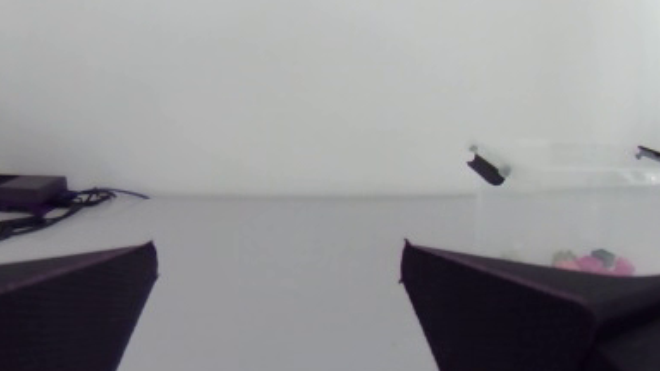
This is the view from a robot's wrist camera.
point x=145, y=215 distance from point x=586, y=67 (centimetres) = 105.9
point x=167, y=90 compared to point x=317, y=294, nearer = point x=317, y=294
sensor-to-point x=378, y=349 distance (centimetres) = 35.6
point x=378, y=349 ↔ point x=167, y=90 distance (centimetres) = 63.4
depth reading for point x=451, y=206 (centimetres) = 76.2
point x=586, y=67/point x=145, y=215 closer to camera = point x=145, y=215
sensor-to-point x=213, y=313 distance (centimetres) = 40.3
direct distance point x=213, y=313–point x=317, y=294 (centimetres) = 12.4
